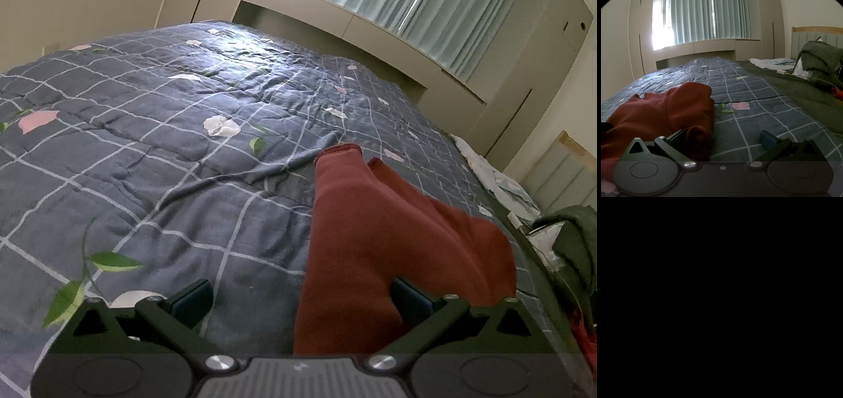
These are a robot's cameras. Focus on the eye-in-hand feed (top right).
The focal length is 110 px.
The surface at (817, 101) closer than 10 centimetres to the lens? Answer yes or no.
No
